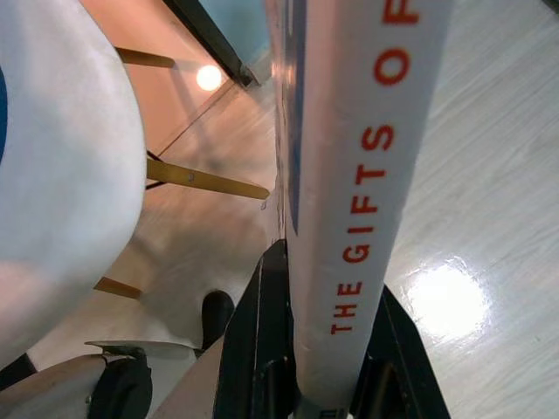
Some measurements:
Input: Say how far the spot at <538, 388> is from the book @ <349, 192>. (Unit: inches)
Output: Approximately 27.4 in.
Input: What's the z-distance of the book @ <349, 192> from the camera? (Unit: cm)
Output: I'd estimate 4.7 cm.
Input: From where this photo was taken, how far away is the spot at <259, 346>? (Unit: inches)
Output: Roughly 2.5 in from the viewpoint.
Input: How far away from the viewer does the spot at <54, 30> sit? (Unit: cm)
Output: It's 25.8 cm away.
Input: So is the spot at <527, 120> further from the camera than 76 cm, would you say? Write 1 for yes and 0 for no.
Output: 0
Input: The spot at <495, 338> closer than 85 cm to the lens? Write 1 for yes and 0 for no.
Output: 1
